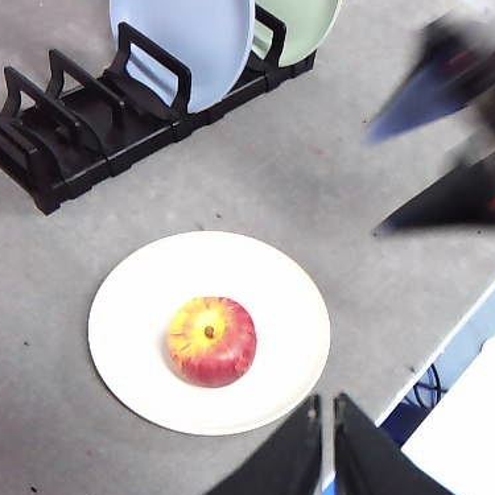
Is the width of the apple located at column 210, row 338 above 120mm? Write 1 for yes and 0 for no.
0

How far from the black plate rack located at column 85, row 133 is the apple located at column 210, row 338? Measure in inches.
About 10.1in.

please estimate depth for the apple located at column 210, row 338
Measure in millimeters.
About 472mm.

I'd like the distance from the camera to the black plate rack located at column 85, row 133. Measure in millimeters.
About 575mm.

